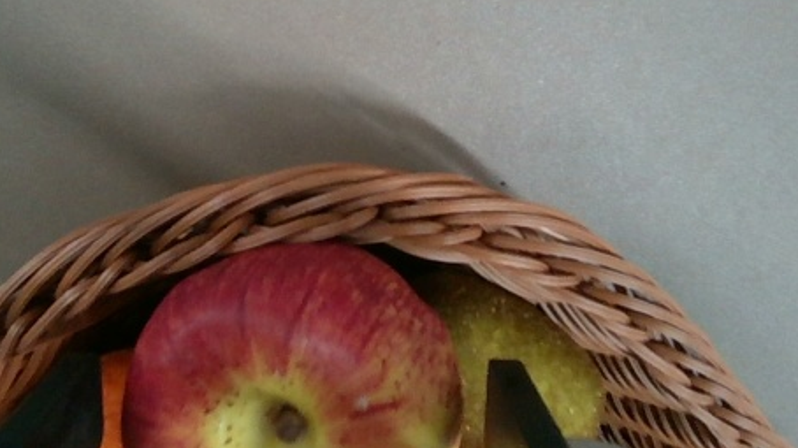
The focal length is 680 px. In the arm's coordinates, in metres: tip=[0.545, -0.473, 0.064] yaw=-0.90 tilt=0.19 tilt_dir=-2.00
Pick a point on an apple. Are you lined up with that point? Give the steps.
Apple: at (290, 417)
Spot straight below the gripper: (294, 400)
Error right in the picture ≈ -0.001 m
Error up in the picture ≈ 0.015 m, after correcting for the viewing angle (in raw pixels, the point is below the landing spot)
Picture right, in the arm's axes = (cos(yaw), sin(yaw)) = (cos(-0.90), sin(-0.90)) = (0.622, -0.783)
Picture up, in the arm's axes = (-sin(yaw), cos(yaw)) = (0.783, 0.622)
Move = error right × picture right + error up × picture up = -0.001 × (0.622, -0.783) + 0.015 × (0.783, 0.622) = (0.011, 0.010) m
New position = tip + move = (0.545, -0.473) + (0.011, 0.010) = (0.556, -0.463) m
Distance to move = √(0.011² + 0.010²) = 0.015 m
Lined up (within 0.02 m)? 0.015 < 0.02, so yes
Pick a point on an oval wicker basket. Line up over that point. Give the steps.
Oval wicker basket: at (677, 406)
Spot straight below the gripper: (294, 400)
Error right in the picture ≈ 0.105 m
Error up in the picture ≈ -0.018 m
Picture right, in the arm's axes = (cos(yaw), sin(yaw)) = (cos(-0.90), sin(-0.90)) = (0.622, -0.783)
Picture up, in the arm's axes = (-sin(yaw), cos(yaw)) = (0.783, 0.622)
Move = error right × picture right + error up × picture up = 0.105 × (0.622, -0.783) + (-0.018) × (0.783, 0.622) = (0.051, -0.093) m
New position = tip + move = (0.545, -0.473) + (0.051, -0.093) = (0.596, -0.566) m
Distance to move = √(0.051² + (-0.093)²) = 0.106 m
Lined up to begin with (within 0.02 m)? 0.106 ≥ 0.02, so no
